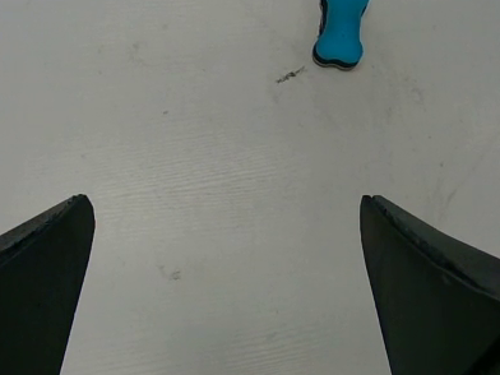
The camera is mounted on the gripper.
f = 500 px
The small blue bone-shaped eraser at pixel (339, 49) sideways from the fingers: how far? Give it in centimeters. Probably 7.8 centimeters to the right.
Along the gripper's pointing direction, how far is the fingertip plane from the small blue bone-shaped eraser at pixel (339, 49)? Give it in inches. Looks like 9.5 inches.
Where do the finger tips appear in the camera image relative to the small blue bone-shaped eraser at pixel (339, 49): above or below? The finger tips appear below the small blue bone-shaped eraser at pixel (339, 49) in the camera image.
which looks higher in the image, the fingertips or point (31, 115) Point (31, 115) is higher in the image.
